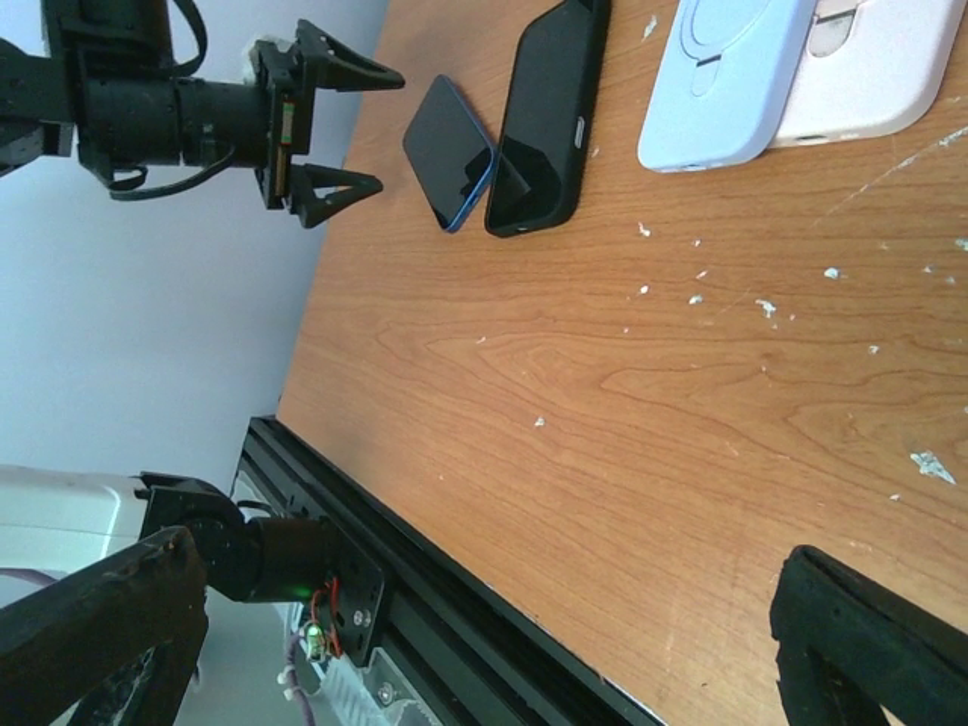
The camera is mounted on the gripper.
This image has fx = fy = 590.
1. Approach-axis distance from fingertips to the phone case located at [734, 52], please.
Roughly 21.4 cm ahead of the tips.
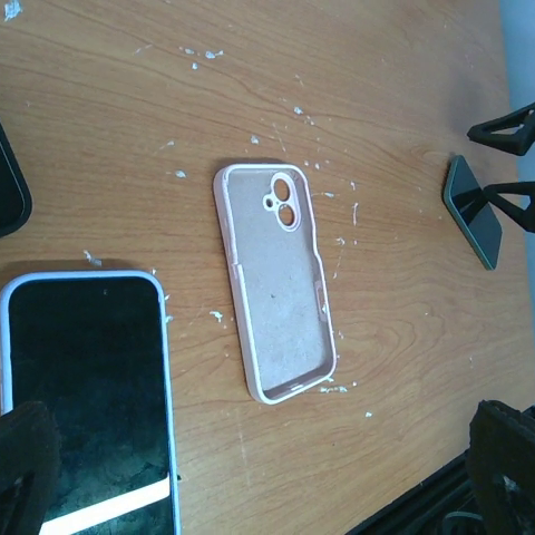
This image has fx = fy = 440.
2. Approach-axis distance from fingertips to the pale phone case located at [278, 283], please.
Roughly 18.9 cm ahead of the tips.
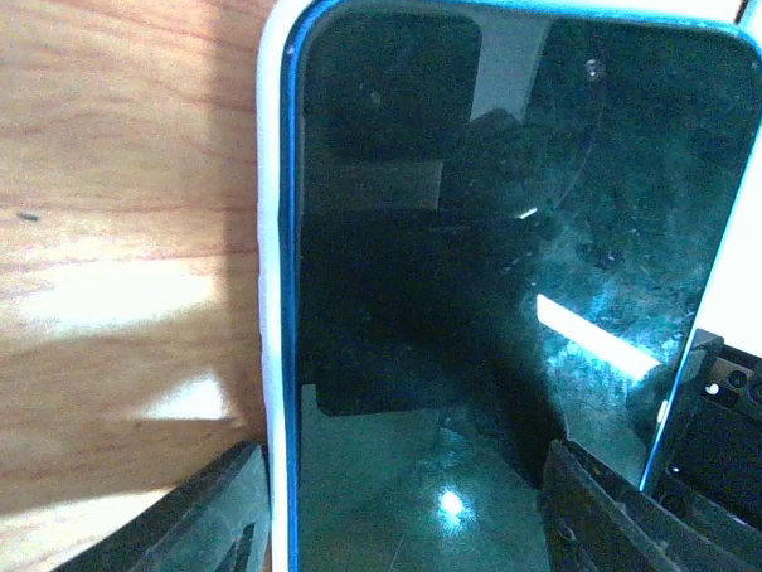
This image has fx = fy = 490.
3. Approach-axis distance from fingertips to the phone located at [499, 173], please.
Roughly 1.1 cm ahead of the tips.
